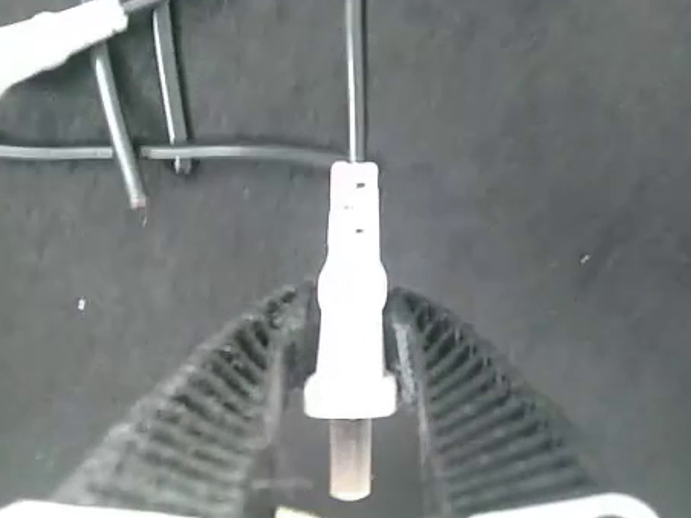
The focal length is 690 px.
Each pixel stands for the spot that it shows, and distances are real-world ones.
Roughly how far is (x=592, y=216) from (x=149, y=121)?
129 millimetres

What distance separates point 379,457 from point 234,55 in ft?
0.415

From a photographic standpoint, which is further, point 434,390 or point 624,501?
point 434,390

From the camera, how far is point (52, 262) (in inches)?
7.85

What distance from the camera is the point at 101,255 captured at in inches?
7.85

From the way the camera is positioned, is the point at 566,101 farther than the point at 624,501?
Yes

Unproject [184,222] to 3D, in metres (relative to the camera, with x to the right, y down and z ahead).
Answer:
(-0.045, -0.010, 0.198)

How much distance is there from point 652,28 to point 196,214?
0.138 m

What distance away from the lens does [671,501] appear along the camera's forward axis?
0.731 feet

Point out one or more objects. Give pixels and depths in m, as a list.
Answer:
- white plug [347,271]: 0.132 m
- slim white connector [22,49]: 0.175 m

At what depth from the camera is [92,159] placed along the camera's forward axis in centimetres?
19.2

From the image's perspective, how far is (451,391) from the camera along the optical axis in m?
0.103

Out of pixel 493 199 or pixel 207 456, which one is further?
pixel 493 199

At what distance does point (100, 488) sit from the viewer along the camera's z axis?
0.087 meters

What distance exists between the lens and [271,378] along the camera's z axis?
10.6 centimetres

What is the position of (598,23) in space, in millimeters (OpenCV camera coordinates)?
(70, -66, 186)

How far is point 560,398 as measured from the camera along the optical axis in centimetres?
21.3

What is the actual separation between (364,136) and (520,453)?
11.9cm
